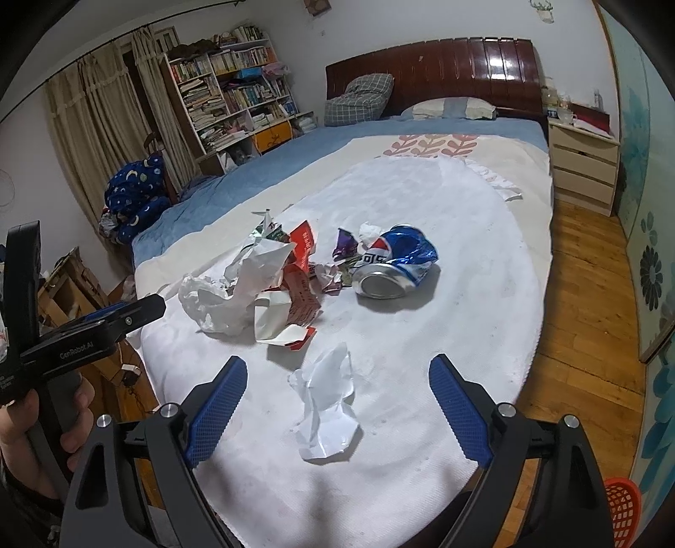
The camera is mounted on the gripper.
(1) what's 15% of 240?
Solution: 36
(2) What's the camera-distance offset of the white cloth at (464, 236) beyond the point at (302, 291) (mm)? A rough figure will do. Number only.
Solution: 67
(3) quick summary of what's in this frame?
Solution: A gripper is open over a white sheet holding crumpled paper, wrappers and a drink can, with a bed and a bookshelf behind.
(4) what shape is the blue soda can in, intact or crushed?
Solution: crushed and dented
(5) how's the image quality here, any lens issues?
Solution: It's reasonably clear and evenly lit, with wide-angle distortion and dark corners.
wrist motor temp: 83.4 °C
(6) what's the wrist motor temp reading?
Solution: 83.4 °C
(7) Which would the camera see as farther away: point (165, 416) or the crumpled white paper scrap at (327, 405)?
Solution: crumpled white paper scrap at (327, 405)
